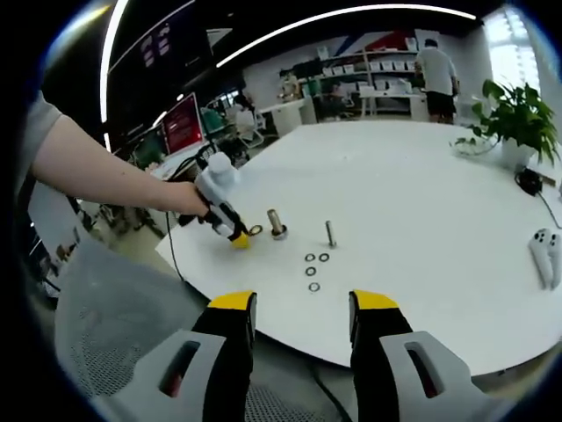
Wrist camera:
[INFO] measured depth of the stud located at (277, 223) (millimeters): 372
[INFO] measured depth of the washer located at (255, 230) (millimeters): 436
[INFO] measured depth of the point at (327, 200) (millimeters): 455
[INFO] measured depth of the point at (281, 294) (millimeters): 284
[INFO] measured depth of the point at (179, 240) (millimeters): 498
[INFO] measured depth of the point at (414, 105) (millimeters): 1918
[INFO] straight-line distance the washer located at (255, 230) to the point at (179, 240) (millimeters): 281
